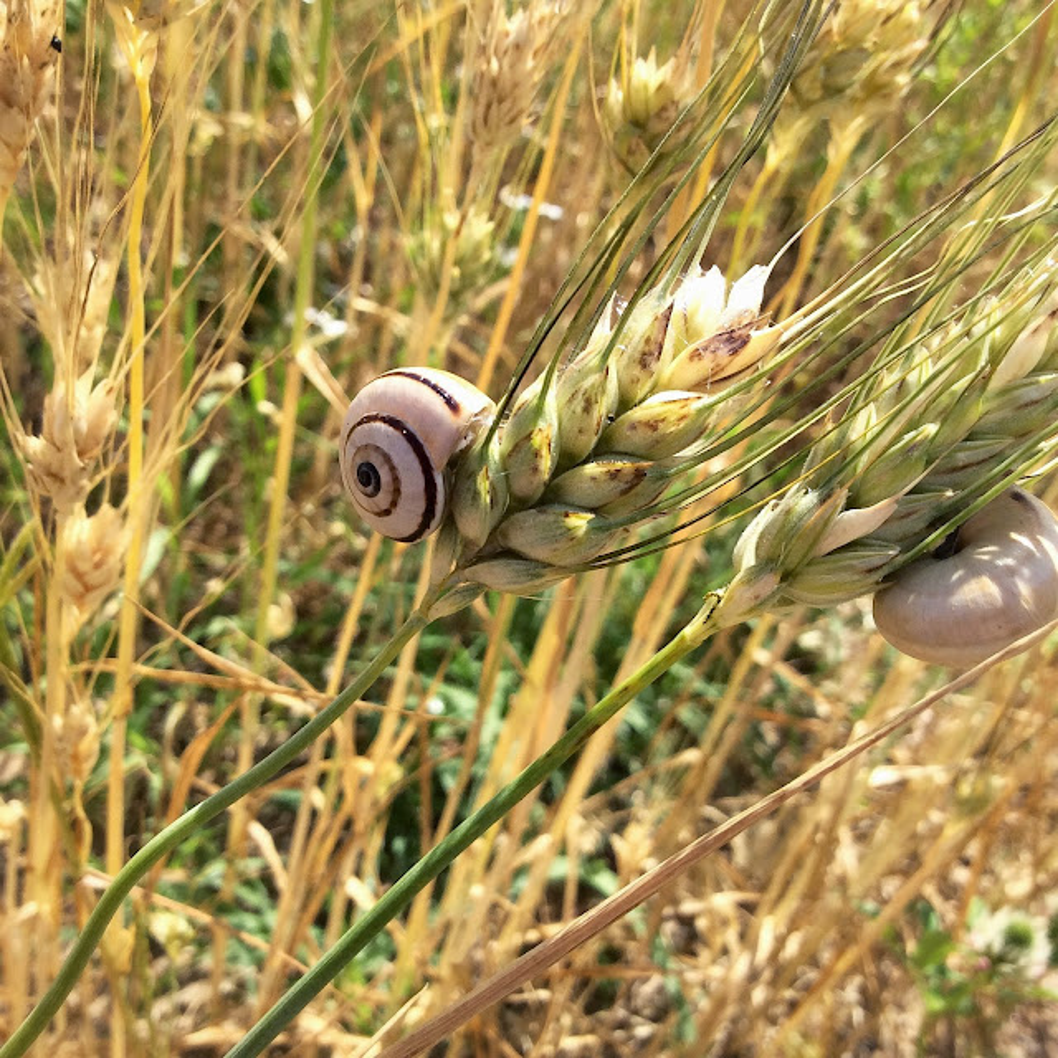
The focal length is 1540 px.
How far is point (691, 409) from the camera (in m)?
0.15
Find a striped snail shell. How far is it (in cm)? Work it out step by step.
Location: (407, 447)
Opposite edges: (376, 529), (437, 371)
Span in pixels = √((437 - 376)² + (529 - 371)²) = 169 px
Real span ≈ 1.7 cm
Distance = focal length · real span / span in pixels = 1540 · 1.7 / 169 = 15.5 cm
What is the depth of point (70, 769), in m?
0.20
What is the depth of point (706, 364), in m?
0.15
